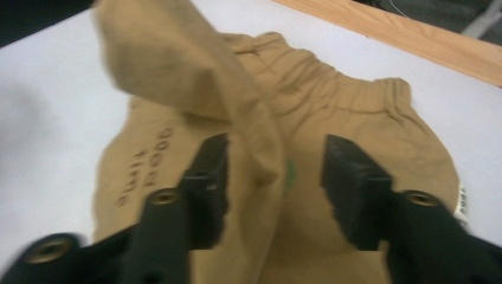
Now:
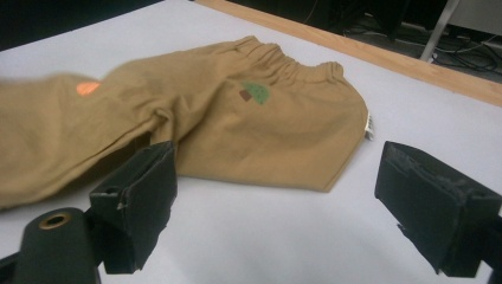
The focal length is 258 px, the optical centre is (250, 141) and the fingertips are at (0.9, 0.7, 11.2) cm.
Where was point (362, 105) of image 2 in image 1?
[449, 168]
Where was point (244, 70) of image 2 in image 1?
[264, 94]
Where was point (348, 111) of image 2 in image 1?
[425, 178]
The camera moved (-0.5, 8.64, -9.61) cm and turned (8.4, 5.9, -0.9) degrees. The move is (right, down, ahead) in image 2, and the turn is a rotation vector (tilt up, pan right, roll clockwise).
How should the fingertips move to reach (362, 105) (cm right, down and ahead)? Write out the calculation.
Match in image 1: (449, 168)
Lens distortion: small
Corrected for the turn = (449, 168) rotated by (-8.4, -5.9, 0.9) degrees = (413, 207)
Shift in y = 207 − 105 = 102 px
Pixels from centre = 207 − 141 = 66 px
Depth = (focal length × move down − pixels from centre × move ahead) ÷ shift = (258 × 8.64 − 66 × (-9.61)) ÷ 102 = (2229.12 − (-634.26)) ÷ 102 = 2863.38 ÷ 102 = 28.1 cm
Right of the camera = (x − centre x) × depth ÷ focal length = (362 − 250) × 28.1 ÷ 258 = 12.2 cm
Down from the camera = (y − centre y) × depth ÷ focal length = (105 − 141) × 28.1 ÷ 258 = -3.9 cm
Offset = (right, down, depth) − fingertips = (12.2, -3.9, 28.1) − (0.9, 0.7, 11.2) = (11.3, -4.6, 16.9) cm
If I closed now, would that point be between the fingertips? no
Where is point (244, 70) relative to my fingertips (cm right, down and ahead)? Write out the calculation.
Match in image 1: (264, 94)
Lens distortion: small
Corrected for the turn = (264, 94) rotated by (-8.4, -5.9, 0.9) degrees = (238, 132)
Shift in y = 132 − 70 = 62 px
Pixels from centre = 132 − 141 = -9 px
Depth = (focal length × move down − pixels from centre × move ahead) ÷ shift = (258 × 8.64 − (-9) × (-9.61)) ÷ 62 = (2229.12 − 86.49) ÷ 62 = 2142.63 ÷ 62 = 34.6 cm
Right of the camera = (x − centre x) × depth ÷ focal length = (244 − 250) × 34.6 ÷ 258 = -0.8 cm
Down from the camera = (y − centre y) × depth ÷ focal length = (70 − 141) × 34.6 ÷ 258 = -9.5 cm
Offset = (right, down, depth) − fingertips = (-0.8, -9.5, 34.6) − (0.9, 0.7, 11.2) = (-1.7, -10.2, 23.4) cm
If I closed now, would that point be between the fingertips? no
